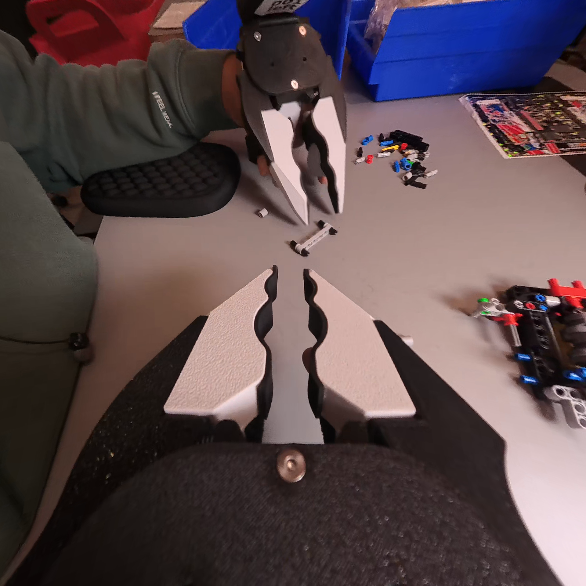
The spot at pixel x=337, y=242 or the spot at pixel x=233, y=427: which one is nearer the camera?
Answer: the spot at pixel x=233, y=427
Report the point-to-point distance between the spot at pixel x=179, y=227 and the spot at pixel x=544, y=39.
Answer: 21.9 in
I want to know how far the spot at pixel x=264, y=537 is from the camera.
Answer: 1.6 in
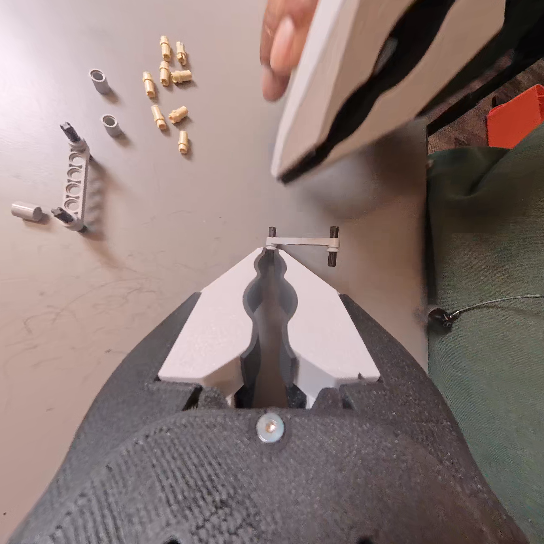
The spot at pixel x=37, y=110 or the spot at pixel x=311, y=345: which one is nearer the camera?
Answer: the spot at pixel x=311, y=345
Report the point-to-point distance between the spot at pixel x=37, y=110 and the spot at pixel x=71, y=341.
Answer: 4.8 in
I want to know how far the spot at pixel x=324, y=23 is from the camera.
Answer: 2.9 in
